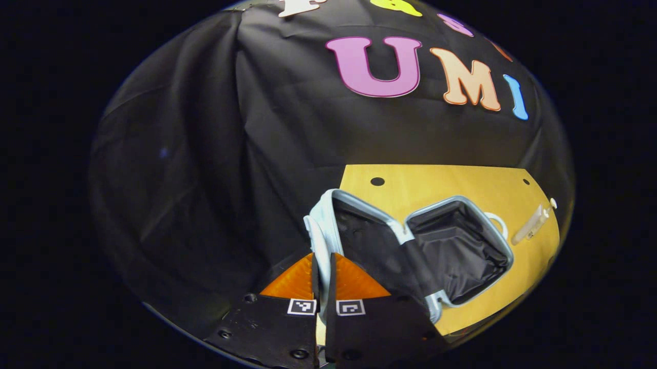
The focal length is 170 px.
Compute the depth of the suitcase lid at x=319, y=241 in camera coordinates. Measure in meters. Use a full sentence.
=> From the lens, the suitcase lid at x=319, y=241 is about 0.141 m away.
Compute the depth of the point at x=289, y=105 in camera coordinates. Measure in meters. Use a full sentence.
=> From the lens, the point at x=289, y=105 is about 0.583 m away.
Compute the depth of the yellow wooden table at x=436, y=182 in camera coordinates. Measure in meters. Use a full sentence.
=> From the lens, the yellow wooden table at x=436, y=182 is about 0.548 m away.
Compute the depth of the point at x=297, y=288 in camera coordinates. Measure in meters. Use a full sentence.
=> From the lens, the point at x=297, y=288 is about 0.080 m away.
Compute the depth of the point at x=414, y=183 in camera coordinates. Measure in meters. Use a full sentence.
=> From the lens, the point at x=414, y=183 is about 0.568 m away.
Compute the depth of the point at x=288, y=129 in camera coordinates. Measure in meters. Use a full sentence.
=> From the lens, the point at x=288, y=129 is about 0.648 m away.
